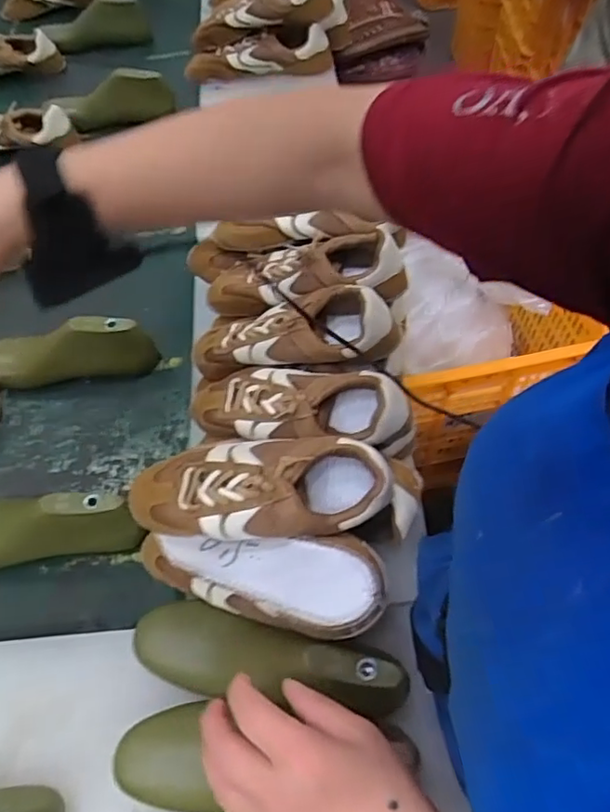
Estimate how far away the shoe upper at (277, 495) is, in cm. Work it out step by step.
Endpoints: (128, 496), (393, 483)
Physical size ~ 22.9 cm
Size in pixels = sqrt((393 - 128)**2 + (496 - 483)**2) = 265 px
Focal length ~ 600 px
Distance from the camera = focal length * physical size / size in pixels = 600 * 22.9 / 265 = 51.8 cm
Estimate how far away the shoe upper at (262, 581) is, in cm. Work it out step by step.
Endpoints: (146, 569), (383, 571)
Physical size ~ 20.1 cm
Size in pixels = sqrt((383 - 146)**2 + (571 - 569)**2) = 237 px
Distance from the camera = focal length * physical size / size in pixels = 600 * 20.1 / 237 = 50.9 cm
